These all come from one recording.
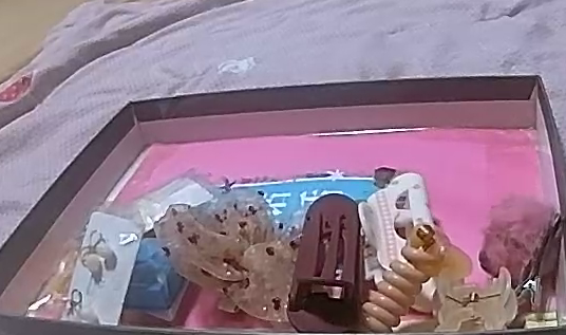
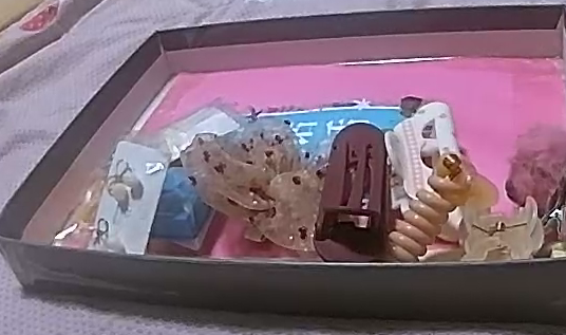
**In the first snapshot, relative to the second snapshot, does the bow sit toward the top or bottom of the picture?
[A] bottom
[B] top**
A

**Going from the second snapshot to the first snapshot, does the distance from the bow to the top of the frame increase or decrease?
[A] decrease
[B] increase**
B

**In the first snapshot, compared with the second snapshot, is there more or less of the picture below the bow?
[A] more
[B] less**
B

